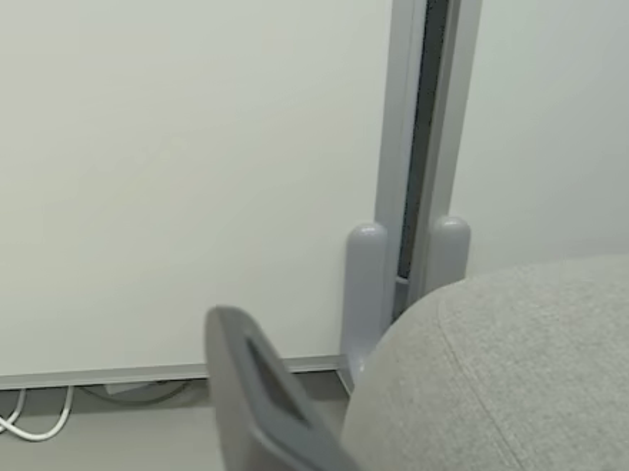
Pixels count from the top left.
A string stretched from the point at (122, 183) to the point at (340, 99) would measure 220 mm.
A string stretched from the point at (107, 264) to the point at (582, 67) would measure 479 mm.
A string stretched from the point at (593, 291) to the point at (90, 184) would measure 444 mm.
